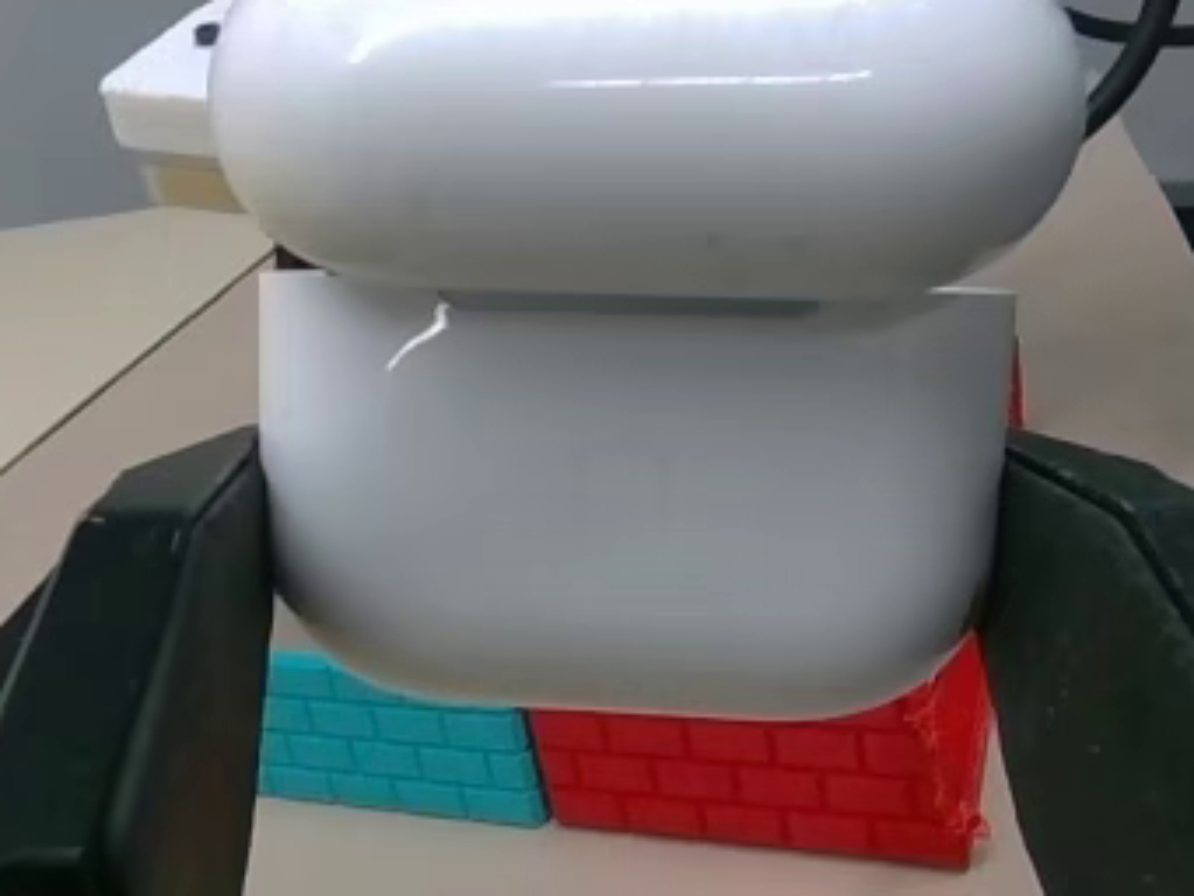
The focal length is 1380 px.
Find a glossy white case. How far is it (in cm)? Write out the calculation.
Location: (558, 505)
Edges: (273, 488), (994, 507)
Size in the image = √((994 − 273)² + (507 − 488)²) = 721 px
Real size ≈ 4.7 cm
Distance from the camera = focal length × real size / size in the image = 1380 × 4.7 / 721 = 9.0 cm
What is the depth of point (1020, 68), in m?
0.07
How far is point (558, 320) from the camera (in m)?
0.09
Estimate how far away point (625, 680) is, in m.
0.09
